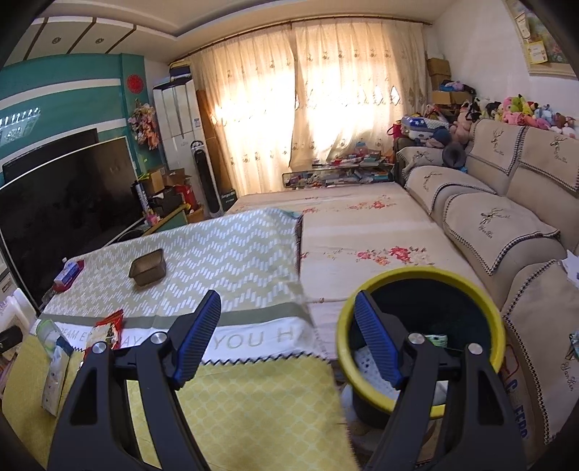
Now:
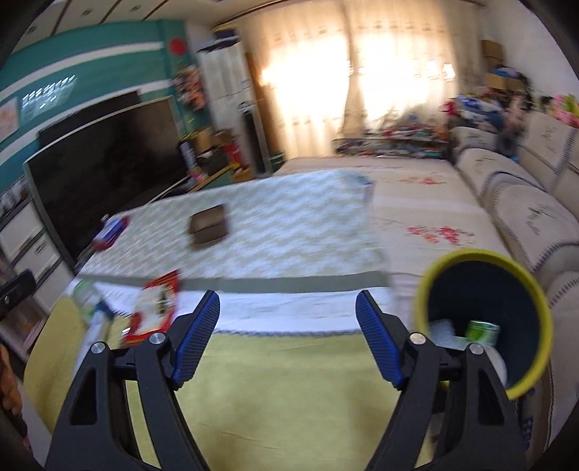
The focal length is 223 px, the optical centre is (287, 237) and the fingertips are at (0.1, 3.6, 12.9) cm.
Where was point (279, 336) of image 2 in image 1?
[203, 364]
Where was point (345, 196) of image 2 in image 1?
[268, 234]
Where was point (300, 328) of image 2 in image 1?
[218, 357]
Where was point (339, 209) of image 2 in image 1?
[261, 247]
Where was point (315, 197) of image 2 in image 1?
[241, 237]
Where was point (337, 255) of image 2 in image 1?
[254, 291]
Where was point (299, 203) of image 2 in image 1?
[227, 243]
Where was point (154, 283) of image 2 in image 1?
[103, 321]
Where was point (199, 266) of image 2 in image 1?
[140, 306]
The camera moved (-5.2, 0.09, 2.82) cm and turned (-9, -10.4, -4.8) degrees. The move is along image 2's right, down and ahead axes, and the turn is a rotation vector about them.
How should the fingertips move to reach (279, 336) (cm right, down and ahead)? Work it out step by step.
Match in image 1: (203, 364)
Lens distortion: too large to triangulate
Depth by eye ≈ 18.4 cm
Right of the camera ≈ -0.7 cm
Down from the camera ≈ 8.8 cm
Offset = (right, down, depth) - fingertips = (-0.7, 8.8, 18.4) - (0.1, 3.6, 12.9) = (-0.8, 5.2, 5.5) cm
Between the fingers? no
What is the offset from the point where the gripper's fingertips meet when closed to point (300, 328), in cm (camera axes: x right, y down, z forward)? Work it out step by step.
Match in image 1: (218, 357)
Lens distortion: too large to triangulate
Depth by eye ≈ 18.6 cm
Right of the camera ≈ 1.1 cm
Down from the camera ≈ 8.1 cm
Offset = (right, down, depth) - fingertips = (1.1, 8.1, 18.6) - (0.1, 3.6, 12.9) = (1.0, 4.5, 5.7) cm
Between the fingers? no
